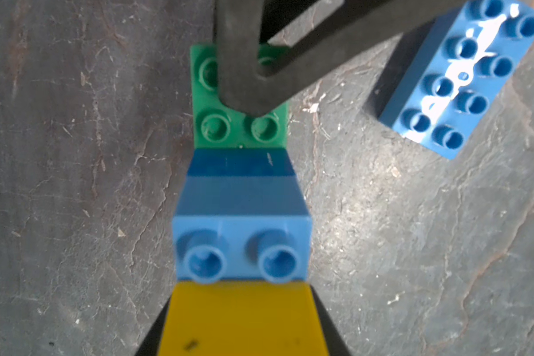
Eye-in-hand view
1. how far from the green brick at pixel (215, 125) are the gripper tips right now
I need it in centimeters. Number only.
5.6
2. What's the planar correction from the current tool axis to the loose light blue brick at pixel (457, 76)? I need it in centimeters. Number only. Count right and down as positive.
(9.4, -5.4)
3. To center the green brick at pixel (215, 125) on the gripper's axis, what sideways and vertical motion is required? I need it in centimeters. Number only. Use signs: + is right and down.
(-0.7, -4.9)
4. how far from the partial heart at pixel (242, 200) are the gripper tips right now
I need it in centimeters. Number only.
4.4
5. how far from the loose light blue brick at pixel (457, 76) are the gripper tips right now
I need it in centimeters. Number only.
12.5
